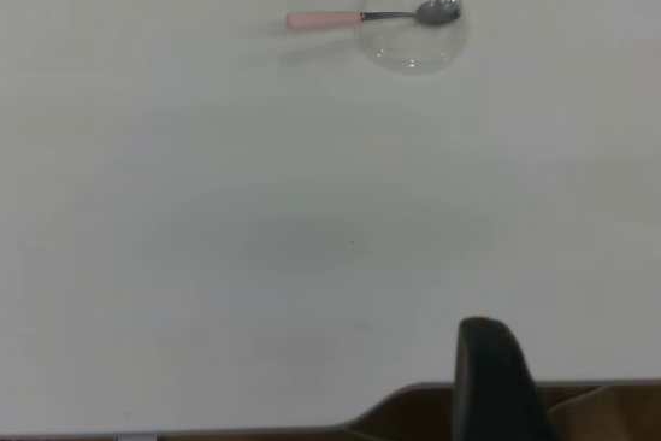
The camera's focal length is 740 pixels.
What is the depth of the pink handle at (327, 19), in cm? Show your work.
Real size ~ 5.9 cm
Edges: (285, 21), (361, 18)
Size in pixels = sqrt((361 - 285)**2 + (21 - 18)**2) = 76 px
Depth = focal length * real size / size in pixels = 740 * 5.9 / 76 = 57.4 cm
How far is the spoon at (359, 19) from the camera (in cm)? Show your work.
Real size ~ 13.4 cm
Edges: (291, 28), (461, 6)
Size in pixels = sqrt((461 - 291)**2 + (28 - 6)**2) = 171 px
Depth = focal length * real size / size in pixels = 740 * 13.4 / 171 = 58.0 cm
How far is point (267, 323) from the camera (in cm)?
47.7
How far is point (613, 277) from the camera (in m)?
0.501
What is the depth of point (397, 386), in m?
0.465
